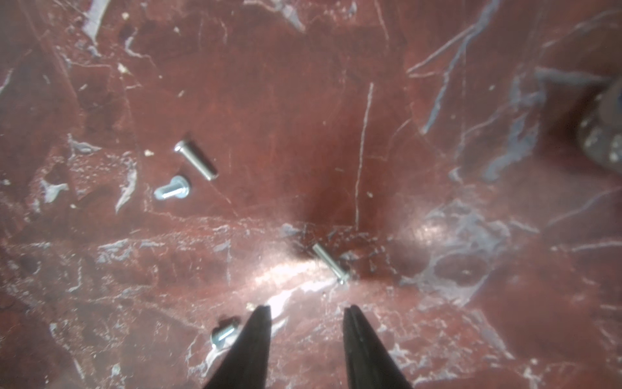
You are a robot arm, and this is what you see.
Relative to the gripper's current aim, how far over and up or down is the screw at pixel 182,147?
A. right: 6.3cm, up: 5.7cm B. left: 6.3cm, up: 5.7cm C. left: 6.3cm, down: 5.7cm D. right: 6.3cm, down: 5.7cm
B
